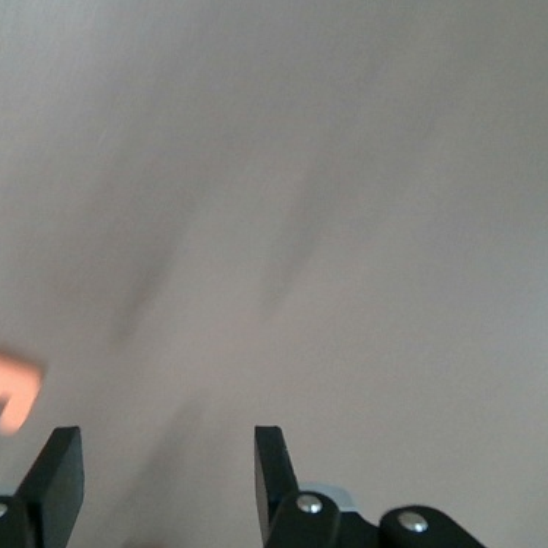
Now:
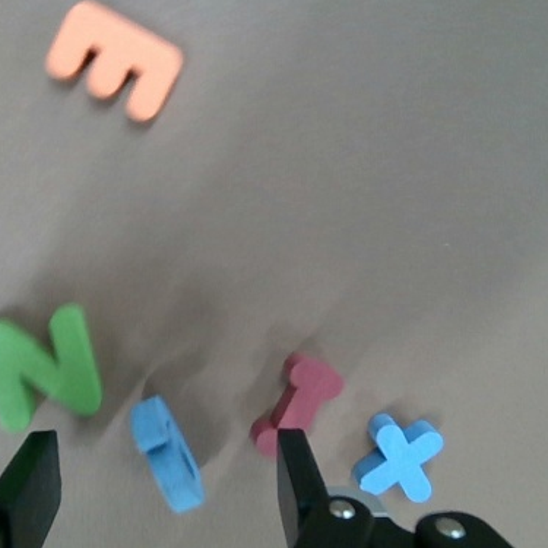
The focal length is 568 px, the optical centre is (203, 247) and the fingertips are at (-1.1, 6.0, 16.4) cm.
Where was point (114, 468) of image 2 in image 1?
out of view
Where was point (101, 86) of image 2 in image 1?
out of view
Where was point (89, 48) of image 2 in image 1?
out of view
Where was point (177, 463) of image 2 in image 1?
out of view
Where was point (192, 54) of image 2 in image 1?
[48, 370]
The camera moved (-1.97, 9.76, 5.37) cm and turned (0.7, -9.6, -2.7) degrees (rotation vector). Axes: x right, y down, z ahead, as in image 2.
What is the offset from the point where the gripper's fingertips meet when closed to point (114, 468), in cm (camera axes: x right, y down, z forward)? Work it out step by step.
Same point in image 1: out of view, so can't triangulate
Depth by eye ≈ 17.3 cm
Right of the camera = (x - centre x) · depth / focal length = (114 - 203) · 17.3 / 568 = -2.7 cm
Down from the camera = (y - centre y) · depth / focal length = (468 - 247) · 17.3 / 568 = 6.7 cm
Offset = (right, down, depth) - fingertips = (-2.7, 6.7, 17.3) - (-1.1, 6.0, 16.4) = (-1.6, 0.7, 0.9) cm
Is that point where the fingertips would close? maybe
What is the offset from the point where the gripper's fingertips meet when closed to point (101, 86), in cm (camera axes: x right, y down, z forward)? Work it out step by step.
Same point in image 1: out of view, so can't triangulate
Depth by eye ≈ 14.8 cm
Right of the camera = (x - centre x) · depth / focal length = (101 - 203) · 14.8 / 568 = -2.7 cm
Down from the camera = (y - centre y) · depth / focal length = (86 - 247) · 14.8 / 568 = -4.2 cm
Offset = (right, down, depth) - fingertips = (-2.7, -4.2, 14.8) - (-1.1, 6.0, 16.4) = (-1.6, -10.2, -1.6) cm
Is that point where the fingertips would close? no
